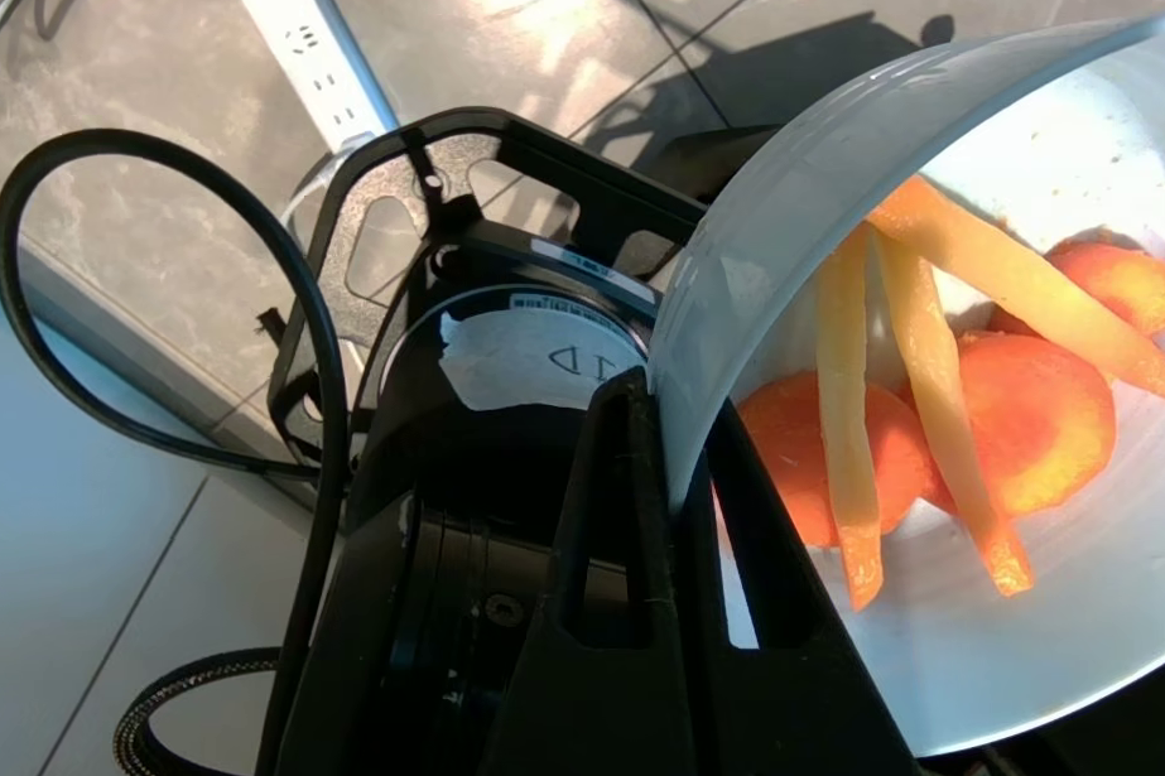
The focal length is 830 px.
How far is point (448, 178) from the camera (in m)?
0.244
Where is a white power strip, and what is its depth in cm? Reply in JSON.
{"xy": [314, 62], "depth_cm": 67.3}
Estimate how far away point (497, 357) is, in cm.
20.8
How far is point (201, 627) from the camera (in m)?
0.804
